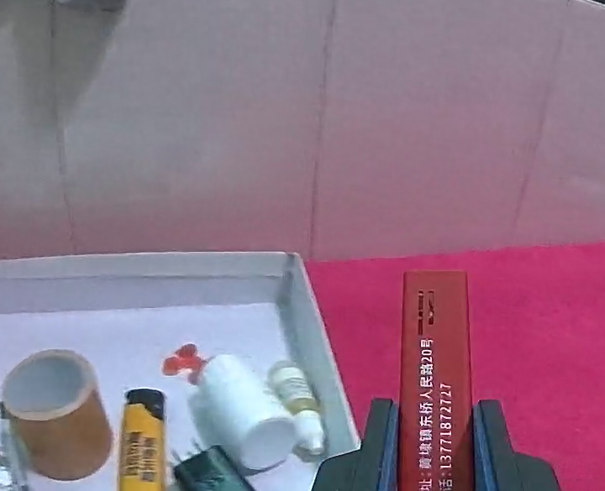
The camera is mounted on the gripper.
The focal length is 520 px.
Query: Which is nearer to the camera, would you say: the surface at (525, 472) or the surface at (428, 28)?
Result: The surface at (525, 472)
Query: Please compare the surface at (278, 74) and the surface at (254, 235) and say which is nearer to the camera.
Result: The surface at (278, 74)
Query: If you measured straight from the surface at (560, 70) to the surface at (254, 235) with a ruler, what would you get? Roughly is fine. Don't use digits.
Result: Twenty-nine centimetres
